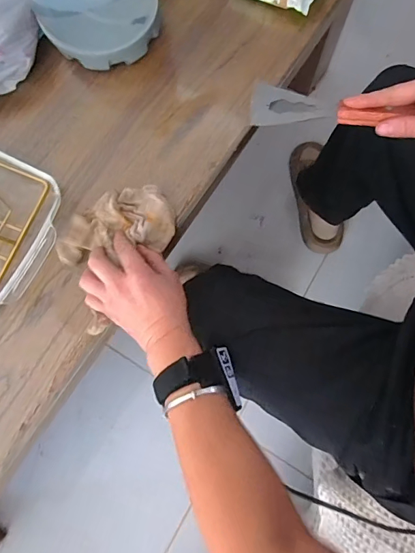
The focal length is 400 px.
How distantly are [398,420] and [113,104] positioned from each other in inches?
20.28

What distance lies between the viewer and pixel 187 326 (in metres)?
0.450

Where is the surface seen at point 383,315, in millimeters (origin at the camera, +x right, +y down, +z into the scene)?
(288, 55, 660)

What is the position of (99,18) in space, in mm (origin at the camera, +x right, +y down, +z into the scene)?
(-131, -314, 446)

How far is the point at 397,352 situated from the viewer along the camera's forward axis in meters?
0.477

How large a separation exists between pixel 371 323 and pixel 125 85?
0.455m

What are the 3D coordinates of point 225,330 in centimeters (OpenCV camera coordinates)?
(2.4, 5.8, 50.5)

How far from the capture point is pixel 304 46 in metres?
0.499

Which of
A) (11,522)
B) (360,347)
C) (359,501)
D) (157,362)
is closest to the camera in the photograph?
(157,362)

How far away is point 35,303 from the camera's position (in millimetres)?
509

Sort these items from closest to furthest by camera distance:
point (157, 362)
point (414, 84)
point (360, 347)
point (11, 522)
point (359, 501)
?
point (414, 84), point (157, 362), point (360, 347), point (359, 501), point (11, 522)

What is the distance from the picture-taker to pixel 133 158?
51.3 centimetres

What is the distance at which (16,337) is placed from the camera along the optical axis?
1.654 feet

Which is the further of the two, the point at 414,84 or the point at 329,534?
the point at 329,534

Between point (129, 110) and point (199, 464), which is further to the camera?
point (129, 110)

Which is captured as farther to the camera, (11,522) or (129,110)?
(11,522)

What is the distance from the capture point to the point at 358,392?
1.558 feet

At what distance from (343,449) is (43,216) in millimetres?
442

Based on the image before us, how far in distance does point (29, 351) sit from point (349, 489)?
1.469ft

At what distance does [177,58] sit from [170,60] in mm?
12

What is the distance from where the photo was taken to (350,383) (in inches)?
18.86

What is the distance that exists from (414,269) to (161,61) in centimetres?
49.5

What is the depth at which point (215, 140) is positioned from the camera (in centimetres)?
50.9
